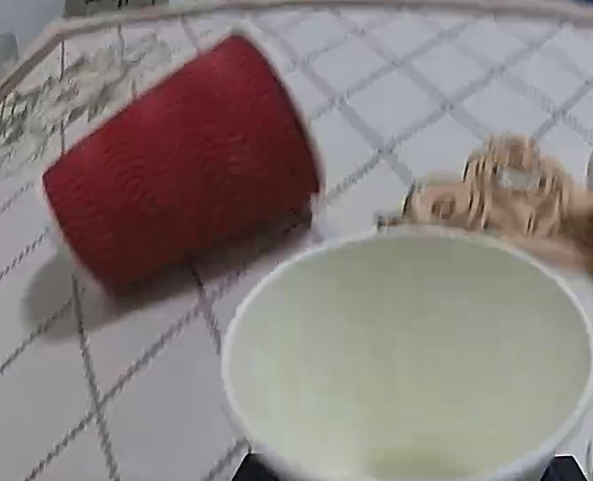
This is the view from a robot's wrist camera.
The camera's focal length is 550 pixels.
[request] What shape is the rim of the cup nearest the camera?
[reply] Round, seen as an oval
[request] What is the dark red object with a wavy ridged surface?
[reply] It looks like a ribbed paper cup tipped on its side.
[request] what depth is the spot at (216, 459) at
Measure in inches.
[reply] 6.9
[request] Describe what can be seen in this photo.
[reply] A pale, open cup fills the lower right of the view, seen from close up. Behind it, a red cup and a tan object with a curvy, carved look rest on a white surface with a grid of crossing gray lines. The picture is a little blurry.
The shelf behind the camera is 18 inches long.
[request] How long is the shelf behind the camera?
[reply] The shelf behind the camera is 18 inches long.
